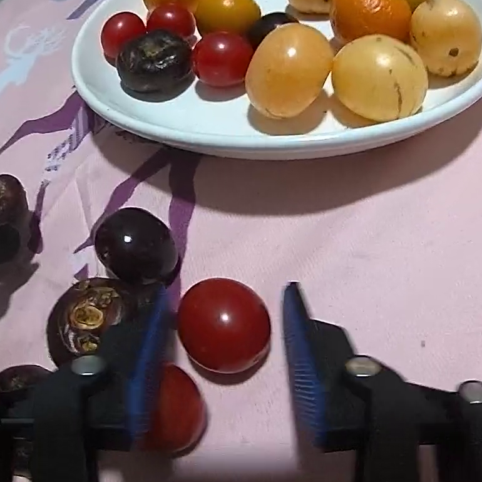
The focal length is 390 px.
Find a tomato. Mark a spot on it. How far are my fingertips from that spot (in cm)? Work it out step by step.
Where the fingertips would meet: pixel (230, 302), depth ≈ 12.9 cm
Tomato: pixel (223, 322), depth ≈ 10.7 cm
Ahead = object depth - fingertip depth = 10.7 - 12.9 = -2.2 cm
Right of the fingertips ≈ -0.2 cm
Down from the fingertips ≈ 0.0 cm
Distance = √(ahead² + right² + down²) = √((-2.2)² + (-0.2)² + 0.0²) = 2.2 cm
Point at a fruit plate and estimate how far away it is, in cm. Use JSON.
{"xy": [209, 121], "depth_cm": 18.4}
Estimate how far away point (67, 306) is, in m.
0.123
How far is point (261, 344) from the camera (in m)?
0.110
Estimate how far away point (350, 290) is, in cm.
12.8
